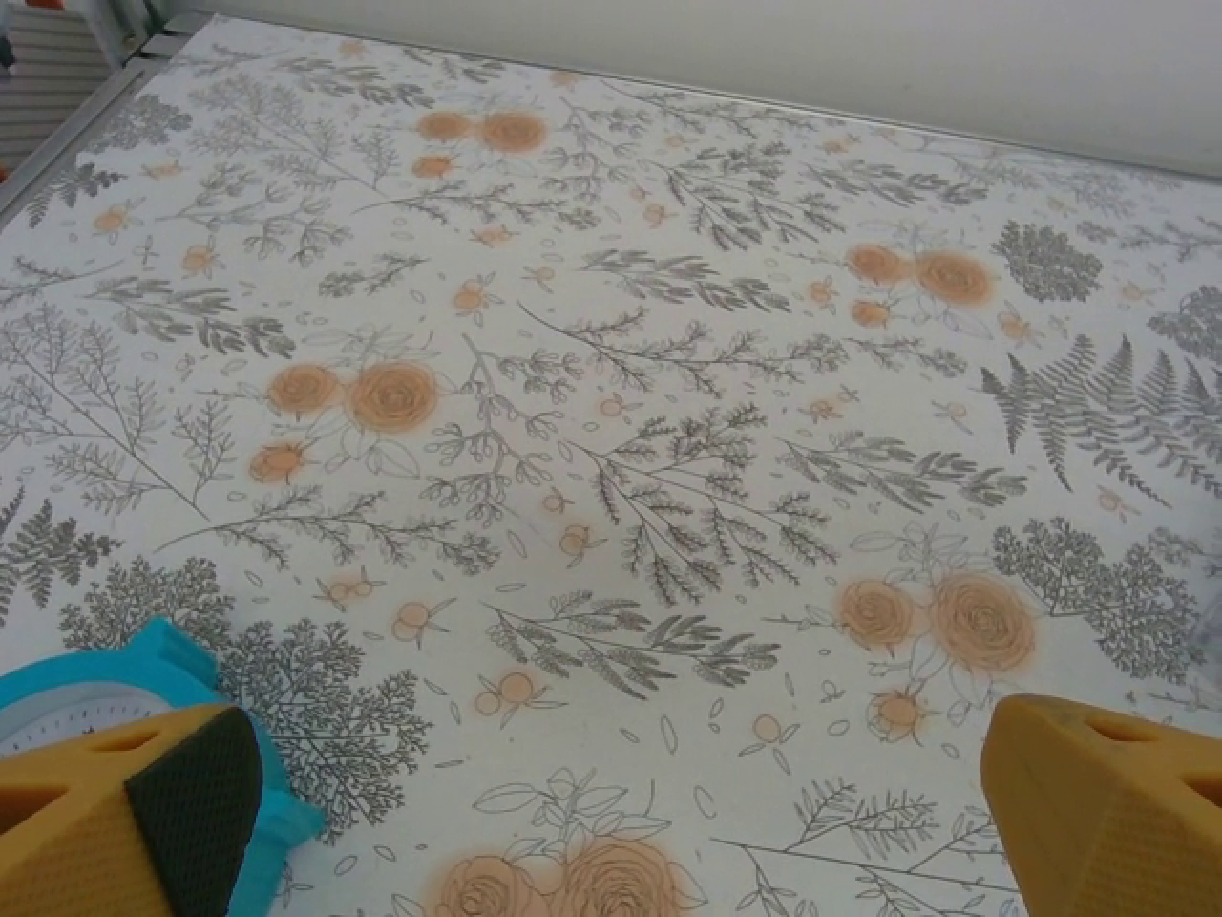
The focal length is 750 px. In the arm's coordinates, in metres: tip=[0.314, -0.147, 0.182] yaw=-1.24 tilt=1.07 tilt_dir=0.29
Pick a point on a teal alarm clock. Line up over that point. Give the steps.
Teal alarm clock: at (58, 698)
Where the gripper would land: (575, 893)
Offset right in the image ≈ -0.161 m
Offset up in the image ≈ 0.047 m
Image right, in the arm's axes = (cos(yaw), sin(yaw)) = (cos(-1.24), sin(-1.24)) = (0.325, -0.946)
Image up, in the arm's axes = (-sin(yaw), cos(yaw)) = (0.946, 0.325)
Move = offset right · image right + offset up · image up = -0.161 · (0.325, -0.946) + 0.047 · (0.946, 0.325) = (-0.008, 0.168) m
New position = tip + move = (0.314, -0.147) + (-0.008, 0.168) = (0.306, 0.021) m
Distance to move = √((-0.008)² + 0.168²) = 0.168 m
Lined up already (within 0.02 m)? 0.168 ≥ 0.02, so no
